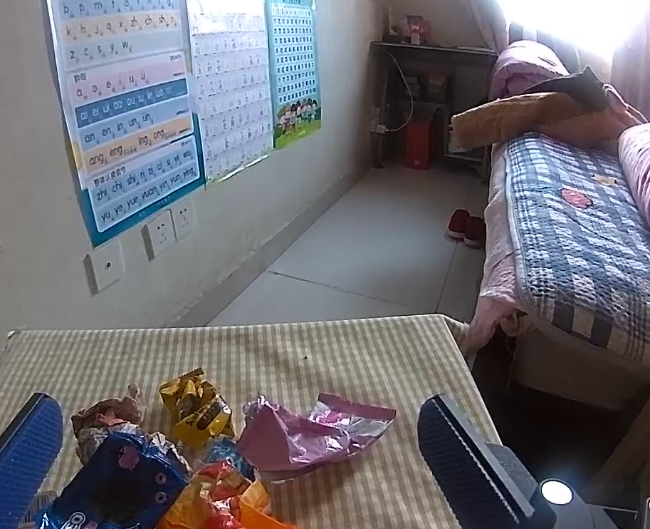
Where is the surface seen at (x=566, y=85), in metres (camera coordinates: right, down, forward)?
(0.907, -0.635, 1.327)

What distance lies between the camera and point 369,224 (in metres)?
1.84

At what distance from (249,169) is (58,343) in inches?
36.69

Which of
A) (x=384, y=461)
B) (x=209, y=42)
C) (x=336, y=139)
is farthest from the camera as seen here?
(x=336, y=139)

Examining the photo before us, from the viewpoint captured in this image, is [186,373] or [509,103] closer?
[186,373]

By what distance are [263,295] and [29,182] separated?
849 mm

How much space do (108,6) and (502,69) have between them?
71.55 inches

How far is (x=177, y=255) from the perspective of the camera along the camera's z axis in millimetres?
1056

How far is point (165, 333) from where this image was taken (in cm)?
48.4

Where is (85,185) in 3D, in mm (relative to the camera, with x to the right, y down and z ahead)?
(-453, -158, 740)

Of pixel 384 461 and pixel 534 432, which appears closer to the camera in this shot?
pixel 384 461

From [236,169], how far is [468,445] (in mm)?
1223

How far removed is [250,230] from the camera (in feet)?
4.53

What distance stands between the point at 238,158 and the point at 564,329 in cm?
100.9

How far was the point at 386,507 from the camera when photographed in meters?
0.31

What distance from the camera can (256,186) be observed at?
135.6 cm

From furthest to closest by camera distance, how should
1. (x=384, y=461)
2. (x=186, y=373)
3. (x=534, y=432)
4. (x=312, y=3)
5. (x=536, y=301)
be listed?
(x=312, y=3) > (x=534, y=432) > (x=536, y=301) > (x=186, y=373) > (x=384, y=461)

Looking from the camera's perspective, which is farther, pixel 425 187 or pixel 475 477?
pixel 425 187

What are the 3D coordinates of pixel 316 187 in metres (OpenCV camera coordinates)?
(-0.031, -0.317, 1.810)

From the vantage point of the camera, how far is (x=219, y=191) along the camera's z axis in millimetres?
1176

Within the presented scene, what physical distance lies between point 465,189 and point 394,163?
0.50m

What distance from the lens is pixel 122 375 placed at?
420mm

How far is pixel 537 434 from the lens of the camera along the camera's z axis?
0.57 m
